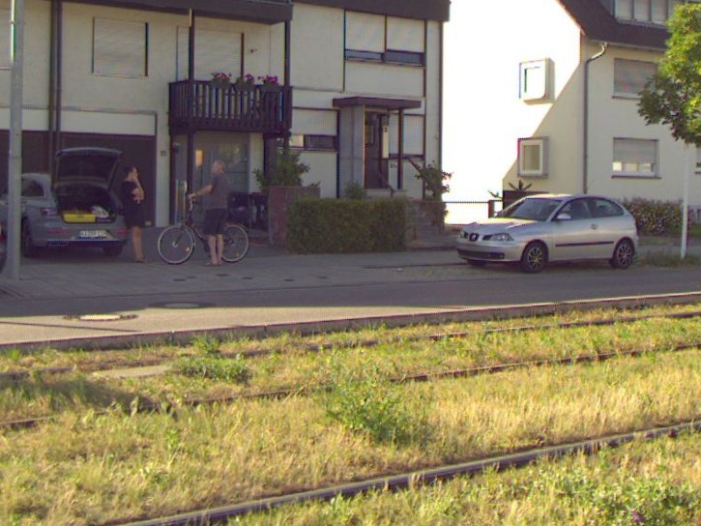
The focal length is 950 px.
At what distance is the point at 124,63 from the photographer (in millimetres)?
23085

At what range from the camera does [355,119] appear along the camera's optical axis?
1030 inches

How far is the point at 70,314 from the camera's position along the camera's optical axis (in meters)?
9.80

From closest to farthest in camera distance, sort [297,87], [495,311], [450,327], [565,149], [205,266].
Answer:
1. [450,327]
2. [495,311]
3. [205,266]
4. [297,87]
5. [565,149]

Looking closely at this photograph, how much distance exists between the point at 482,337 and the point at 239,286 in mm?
5121

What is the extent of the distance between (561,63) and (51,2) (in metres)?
17.9

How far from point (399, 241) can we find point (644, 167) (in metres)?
16.7

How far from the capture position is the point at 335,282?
559 inches

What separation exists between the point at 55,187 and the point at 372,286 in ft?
22.6

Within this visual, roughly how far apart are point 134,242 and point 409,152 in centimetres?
1301

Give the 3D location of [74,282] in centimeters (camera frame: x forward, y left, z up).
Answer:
(1299, 383, -27)

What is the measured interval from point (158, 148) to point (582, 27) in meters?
15.5

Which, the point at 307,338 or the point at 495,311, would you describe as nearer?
the point at 307,338

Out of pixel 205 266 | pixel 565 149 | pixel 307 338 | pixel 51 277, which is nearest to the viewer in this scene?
pixel 307 338

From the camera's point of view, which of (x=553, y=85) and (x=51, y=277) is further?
(x=553, y=85)

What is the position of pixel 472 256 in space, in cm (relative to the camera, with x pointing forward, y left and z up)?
(1908, -236, 14)

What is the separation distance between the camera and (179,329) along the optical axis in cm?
887

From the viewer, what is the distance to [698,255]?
21.0 metres

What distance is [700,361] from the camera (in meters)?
7.90

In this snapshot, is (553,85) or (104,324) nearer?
(104,324)

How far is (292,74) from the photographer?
2587cm

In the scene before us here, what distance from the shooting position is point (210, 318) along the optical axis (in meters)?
9.05

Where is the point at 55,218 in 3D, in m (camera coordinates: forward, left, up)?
(16.19, 5.15, 0.74)
